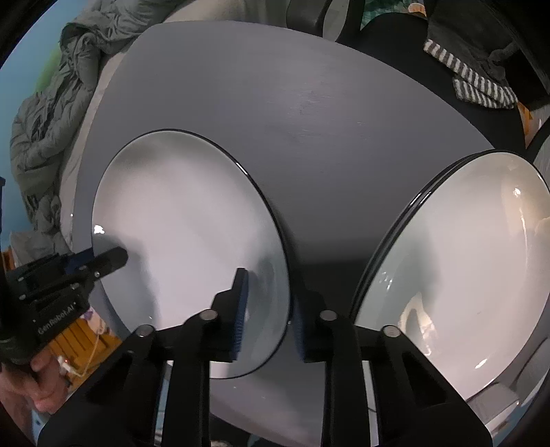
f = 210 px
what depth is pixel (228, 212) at Roughly 12.2 centimetres
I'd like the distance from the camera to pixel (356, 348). Roughly 5.8 centimetres
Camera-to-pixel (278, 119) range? Roughly 11.4 centimetres
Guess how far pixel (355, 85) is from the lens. Roughly 9.7 centimetres
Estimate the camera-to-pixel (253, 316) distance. Roughly 12.2 centimetres
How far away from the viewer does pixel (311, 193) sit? Roughly 11.4 centimetres
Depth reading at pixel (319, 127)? Roughly 10.8 centimetres
